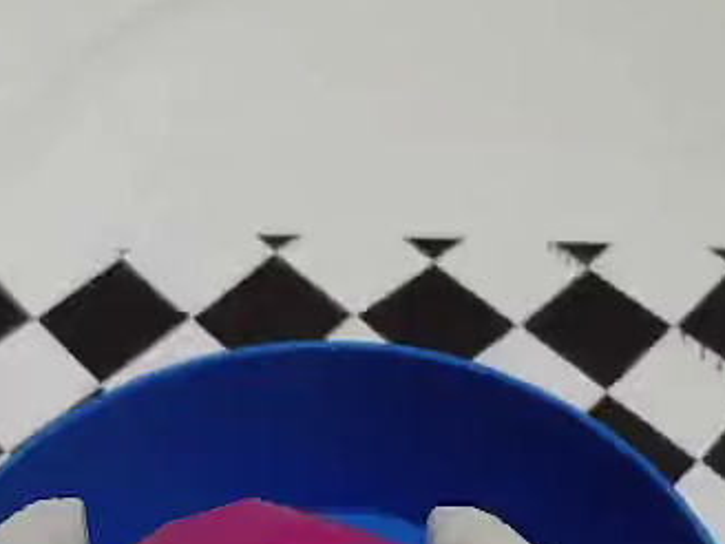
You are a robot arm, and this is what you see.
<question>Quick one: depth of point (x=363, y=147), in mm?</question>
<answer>237</answer>
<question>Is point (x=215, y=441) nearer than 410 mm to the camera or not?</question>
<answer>yes</answer>
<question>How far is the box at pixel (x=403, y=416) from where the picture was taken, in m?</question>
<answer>0.163</answer>
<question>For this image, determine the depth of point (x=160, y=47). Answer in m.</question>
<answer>0.259</answer>
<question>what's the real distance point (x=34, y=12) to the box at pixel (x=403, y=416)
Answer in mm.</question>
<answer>156</answer>
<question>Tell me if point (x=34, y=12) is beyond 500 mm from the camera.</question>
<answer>no</answer>
